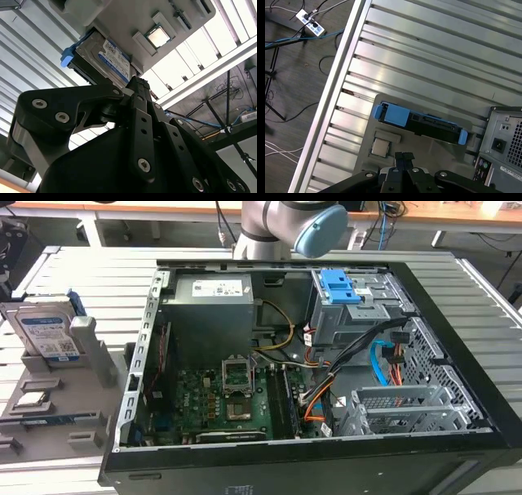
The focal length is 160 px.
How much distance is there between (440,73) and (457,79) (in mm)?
39

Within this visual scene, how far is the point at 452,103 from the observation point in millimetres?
349

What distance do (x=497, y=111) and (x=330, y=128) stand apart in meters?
0.356

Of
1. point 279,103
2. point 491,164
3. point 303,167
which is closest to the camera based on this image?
point 491,164

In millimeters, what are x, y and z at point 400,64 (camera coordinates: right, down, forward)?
(19, -73, 352)

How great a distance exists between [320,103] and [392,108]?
0.222m

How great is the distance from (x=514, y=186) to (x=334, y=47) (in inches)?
49.23

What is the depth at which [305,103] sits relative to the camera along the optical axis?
1175 mm

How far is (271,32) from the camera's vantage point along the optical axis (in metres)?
1.167

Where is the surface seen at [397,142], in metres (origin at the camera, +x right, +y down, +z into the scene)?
(0.011, 0.091, 0.326)

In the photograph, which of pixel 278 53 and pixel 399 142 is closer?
pixel 399 142

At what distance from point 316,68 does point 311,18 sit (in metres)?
0.371

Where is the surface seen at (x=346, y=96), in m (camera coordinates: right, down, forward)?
(-0.102, -0.003, 0.348)

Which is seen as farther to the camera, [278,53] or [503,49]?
[278,53]

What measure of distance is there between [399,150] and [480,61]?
0.874ft

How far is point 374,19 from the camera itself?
1.164 feet

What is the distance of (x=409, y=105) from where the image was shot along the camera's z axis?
1.131ft

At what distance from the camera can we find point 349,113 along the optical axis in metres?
0.350

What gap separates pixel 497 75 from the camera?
0.353 metres

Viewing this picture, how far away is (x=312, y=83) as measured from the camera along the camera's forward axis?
1181 mm

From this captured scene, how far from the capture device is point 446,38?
354 millimetres

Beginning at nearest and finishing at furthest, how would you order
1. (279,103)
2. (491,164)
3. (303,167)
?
(491,164) → (303,167) → (279,103)

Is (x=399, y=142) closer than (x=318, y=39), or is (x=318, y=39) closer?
(x=399, y=142)
